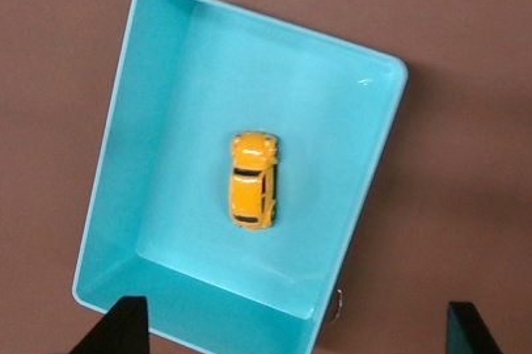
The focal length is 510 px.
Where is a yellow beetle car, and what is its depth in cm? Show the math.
Pixel: (252, 148)
Edges: (252, 228), (254, 131)
Apparent size = sqrt((254 - 252)^2 + (228 - 131)^2) = 97 px
True size: about 10.0 cm
Distance = focal length * true size / apparent size = 510 * 10.0 / 97 = 52.6 cm
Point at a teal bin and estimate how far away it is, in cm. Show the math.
Pixel: (211, 70)
Edges: (169, 338), (275, 20)
Apparent size = sqrt((275 - 169)^2 + (338 - 20)^2) = 335 px
True size: about 32.6 cm
Distance = focal length * true size / apparent size = 510 * 32.6 / 335 = 49.6 cm
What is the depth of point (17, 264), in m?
0.612
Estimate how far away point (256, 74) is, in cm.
52.5
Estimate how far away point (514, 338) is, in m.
0.532
